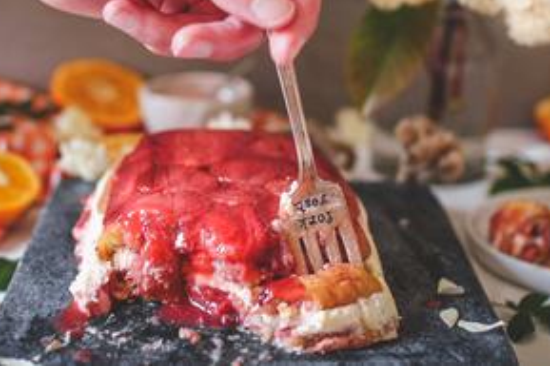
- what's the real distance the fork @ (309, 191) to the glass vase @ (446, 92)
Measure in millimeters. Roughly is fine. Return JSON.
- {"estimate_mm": 203}
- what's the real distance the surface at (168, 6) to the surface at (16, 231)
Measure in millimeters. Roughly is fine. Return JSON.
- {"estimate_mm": 163}
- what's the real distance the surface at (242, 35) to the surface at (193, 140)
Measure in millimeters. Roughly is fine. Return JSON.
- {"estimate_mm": 81}
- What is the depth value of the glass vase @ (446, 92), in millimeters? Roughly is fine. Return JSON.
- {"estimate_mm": 900}
